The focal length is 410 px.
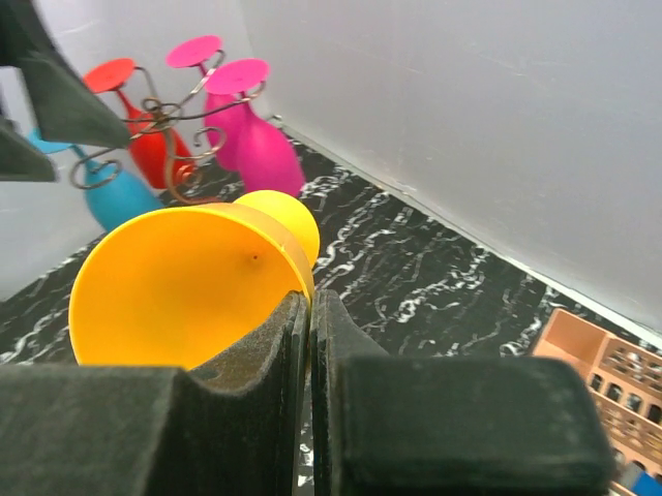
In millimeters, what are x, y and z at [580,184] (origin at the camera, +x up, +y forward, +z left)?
(89, 533, -329)

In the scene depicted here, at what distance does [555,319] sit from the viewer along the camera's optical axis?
20.86 inches

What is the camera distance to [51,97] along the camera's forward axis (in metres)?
0.29

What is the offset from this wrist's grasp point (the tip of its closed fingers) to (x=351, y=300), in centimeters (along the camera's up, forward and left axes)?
(-6.2, 51.1, -3.9)

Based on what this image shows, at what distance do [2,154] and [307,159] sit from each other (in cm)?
68.3

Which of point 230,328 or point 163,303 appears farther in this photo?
point 230,328

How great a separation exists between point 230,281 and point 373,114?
615 millimetres

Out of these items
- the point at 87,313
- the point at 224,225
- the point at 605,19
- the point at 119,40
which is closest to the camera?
the point at 87,313

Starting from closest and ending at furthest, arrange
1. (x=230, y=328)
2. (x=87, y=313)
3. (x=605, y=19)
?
(x=87, y=313), (x=230, y=328), (x=605, y=19)

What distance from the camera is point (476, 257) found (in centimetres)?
68.1

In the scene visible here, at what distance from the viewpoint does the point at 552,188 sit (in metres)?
0.56

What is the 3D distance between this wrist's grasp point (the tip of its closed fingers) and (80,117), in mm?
252

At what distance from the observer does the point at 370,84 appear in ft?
2.28

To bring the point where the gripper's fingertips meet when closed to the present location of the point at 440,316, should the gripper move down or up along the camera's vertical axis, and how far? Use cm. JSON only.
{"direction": "down", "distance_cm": 8.3}

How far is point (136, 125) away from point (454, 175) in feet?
1.59

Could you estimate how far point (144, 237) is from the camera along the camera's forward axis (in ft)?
0.49

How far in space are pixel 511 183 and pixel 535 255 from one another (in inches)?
5.19

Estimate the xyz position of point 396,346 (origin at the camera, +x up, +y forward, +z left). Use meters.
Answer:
(-0.141, 0.606, -0.097)

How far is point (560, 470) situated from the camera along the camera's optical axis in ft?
0.09

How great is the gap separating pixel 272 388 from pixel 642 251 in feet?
2.04

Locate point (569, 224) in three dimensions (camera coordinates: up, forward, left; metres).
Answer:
(0.039, 0.581, -0.342)

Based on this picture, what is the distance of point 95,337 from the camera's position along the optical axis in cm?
14.8

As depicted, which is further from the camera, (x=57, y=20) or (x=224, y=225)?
(x=57, y=20)

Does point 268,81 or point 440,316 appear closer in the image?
point 440,316

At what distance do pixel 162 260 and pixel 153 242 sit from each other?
0.01m

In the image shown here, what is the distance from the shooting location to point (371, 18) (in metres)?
0.61

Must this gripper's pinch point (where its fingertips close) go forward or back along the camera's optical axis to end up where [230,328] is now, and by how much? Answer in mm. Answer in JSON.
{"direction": "forward", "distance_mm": 46}
